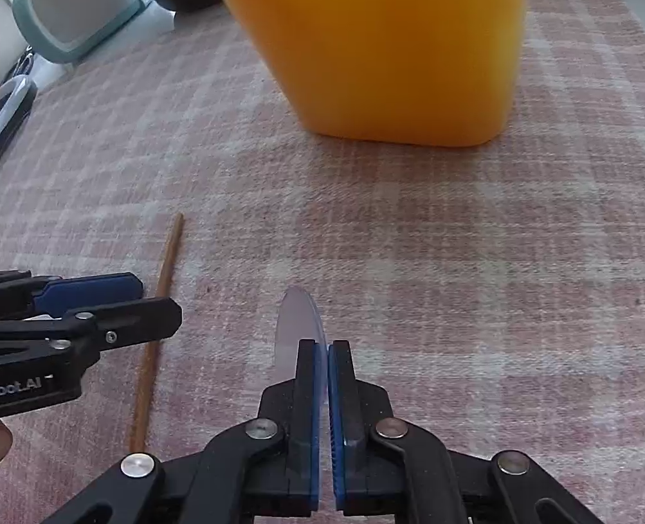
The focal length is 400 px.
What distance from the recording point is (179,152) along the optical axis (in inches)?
9.44

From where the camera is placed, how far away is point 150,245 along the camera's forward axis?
212 mm

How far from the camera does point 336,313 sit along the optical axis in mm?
165

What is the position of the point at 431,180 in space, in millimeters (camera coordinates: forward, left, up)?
(178, -51, 38)

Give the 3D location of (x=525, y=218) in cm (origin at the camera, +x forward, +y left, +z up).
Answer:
(15.7, -8.9, 1.8)

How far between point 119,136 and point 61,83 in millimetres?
243

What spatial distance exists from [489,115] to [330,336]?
120mm

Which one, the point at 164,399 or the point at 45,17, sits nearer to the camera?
the point at 164,399

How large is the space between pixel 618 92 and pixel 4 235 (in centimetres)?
48.8

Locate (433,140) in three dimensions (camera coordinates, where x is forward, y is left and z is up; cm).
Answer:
(18.0, -5.4, 5.8)

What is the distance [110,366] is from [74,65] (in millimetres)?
438

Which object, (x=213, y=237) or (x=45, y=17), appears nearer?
(x=213, y=237)

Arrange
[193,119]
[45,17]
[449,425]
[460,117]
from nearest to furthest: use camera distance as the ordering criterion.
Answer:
[449,425]
[460,117]
[193,119]
[45,17]

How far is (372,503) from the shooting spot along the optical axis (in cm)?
6.6

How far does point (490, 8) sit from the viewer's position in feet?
0.347

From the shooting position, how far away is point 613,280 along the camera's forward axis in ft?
0.437

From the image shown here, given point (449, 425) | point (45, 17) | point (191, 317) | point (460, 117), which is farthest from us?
point (45, 17)

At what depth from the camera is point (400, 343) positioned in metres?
0.152

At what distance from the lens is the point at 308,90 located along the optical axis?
0.172 metres

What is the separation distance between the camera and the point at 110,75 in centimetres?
33.7

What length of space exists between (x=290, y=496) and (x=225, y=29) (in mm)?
355

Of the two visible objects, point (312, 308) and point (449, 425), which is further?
point (312, 308)

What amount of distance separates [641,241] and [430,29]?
0.128 m
